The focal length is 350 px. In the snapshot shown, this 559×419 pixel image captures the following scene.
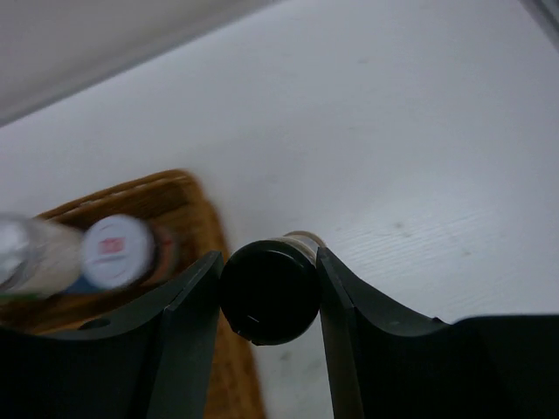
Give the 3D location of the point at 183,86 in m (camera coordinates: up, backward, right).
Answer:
(0.169, -0.459, -0.130)

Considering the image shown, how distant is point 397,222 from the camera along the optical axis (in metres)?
0.348

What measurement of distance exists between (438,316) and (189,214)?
0.277 metres

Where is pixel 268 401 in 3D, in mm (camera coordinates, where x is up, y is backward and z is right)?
(-181, -327, -12)

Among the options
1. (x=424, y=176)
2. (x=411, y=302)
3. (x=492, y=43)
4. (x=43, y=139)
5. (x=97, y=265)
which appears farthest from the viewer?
(x=43, y=139)

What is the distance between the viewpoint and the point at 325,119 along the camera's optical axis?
0.398 meters

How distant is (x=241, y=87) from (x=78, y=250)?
0.269 meters

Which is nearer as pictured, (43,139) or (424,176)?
(424,176)

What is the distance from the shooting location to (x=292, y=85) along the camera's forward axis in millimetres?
422

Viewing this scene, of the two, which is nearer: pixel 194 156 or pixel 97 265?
pixel 97 265

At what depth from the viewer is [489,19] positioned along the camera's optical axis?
0.389 metres

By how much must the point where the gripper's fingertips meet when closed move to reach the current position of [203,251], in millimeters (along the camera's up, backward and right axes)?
(-17, -168, -66)

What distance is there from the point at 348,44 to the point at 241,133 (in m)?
0.172

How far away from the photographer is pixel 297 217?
1.222 ft

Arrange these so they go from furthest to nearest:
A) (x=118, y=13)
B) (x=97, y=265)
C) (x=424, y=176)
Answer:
(x=118, y=13) → (x=424, y=176) → (x=97, y=265)

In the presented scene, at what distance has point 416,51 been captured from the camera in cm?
39.7

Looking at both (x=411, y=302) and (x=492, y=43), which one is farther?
(x=492, y=43)

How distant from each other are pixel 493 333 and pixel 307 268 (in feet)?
0.297

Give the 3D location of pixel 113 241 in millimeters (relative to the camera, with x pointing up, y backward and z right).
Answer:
(-25, -292, -143)

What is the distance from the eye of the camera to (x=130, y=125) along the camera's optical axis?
461 mm

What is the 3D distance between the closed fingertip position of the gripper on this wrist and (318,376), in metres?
0.225

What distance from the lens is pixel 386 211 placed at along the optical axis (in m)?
0.353

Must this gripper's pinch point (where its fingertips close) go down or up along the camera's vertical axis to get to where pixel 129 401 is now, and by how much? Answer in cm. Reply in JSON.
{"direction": "down", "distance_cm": 1.7}

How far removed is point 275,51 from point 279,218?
0.225 meters

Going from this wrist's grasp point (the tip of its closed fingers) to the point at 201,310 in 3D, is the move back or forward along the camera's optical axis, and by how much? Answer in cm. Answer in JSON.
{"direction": "back", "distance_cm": 4.0}

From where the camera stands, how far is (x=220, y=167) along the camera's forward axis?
41.1 cm

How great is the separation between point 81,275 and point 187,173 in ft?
0.438
